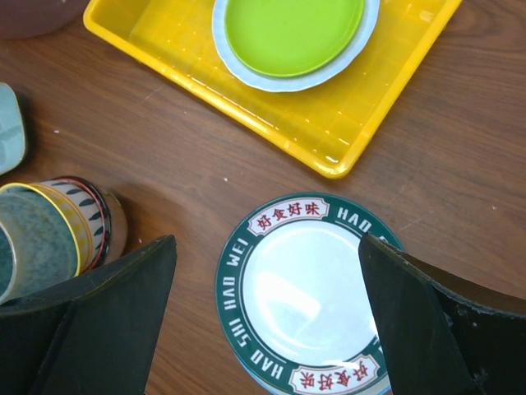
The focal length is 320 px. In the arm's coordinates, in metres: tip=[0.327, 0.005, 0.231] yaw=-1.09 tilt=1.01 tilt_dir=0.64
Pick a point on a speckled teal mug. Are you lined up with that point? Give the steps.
Speckled teal mug: pixel (37, 244)
Spot straight below the gripper: (313, 239)
Gap right in the picture ≈ -0.233 m
Gap up in the picture ≈ -0.006 m
Picture right, in the arm's axes = (cos(yaw), sin(yaw)) = (cos(-1.09), sin(-1.09)) = (0.462, -0.887)
Picture up, in the arm's axes = (-sin(yaw), cos(yaw)) = (0.887, 0.462)
Move = gap right × picture right + gap up × picture up = -0.233 × (0.462, -0.887) + (-0.006) × (0.887, 0.462) = (-0.113, 0.204) m
New position = tip + move = (0.327, 0.005) + (-0.113, 0.204) = (0.214, 0.209) m
Distance to move = √((-0.113)² + 0.204²) = 0.233 m
Lined up (within 0.02 m)? 0.233 ≥ 0.02, so no
